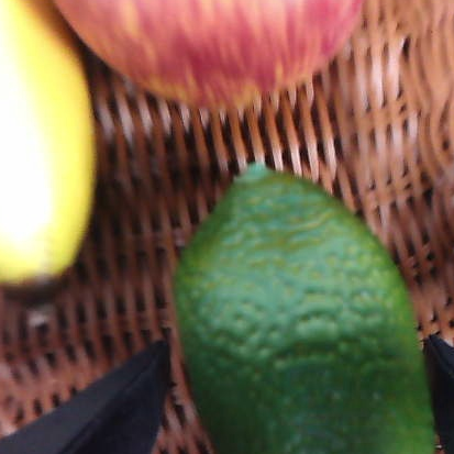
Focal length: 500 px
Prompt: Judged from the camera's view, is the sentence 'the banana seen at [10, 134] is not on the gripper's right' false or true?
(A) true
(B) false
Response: A

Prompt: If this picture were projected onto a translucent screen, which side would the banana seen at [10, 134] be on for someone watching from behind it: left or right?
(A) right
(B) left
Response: A

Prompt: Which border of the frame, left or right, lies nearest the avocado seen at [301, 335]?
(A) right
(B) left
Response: A

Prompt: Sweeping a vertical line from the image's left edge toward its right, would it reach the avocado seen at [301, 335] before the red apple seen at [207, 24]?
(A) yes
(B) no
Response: B

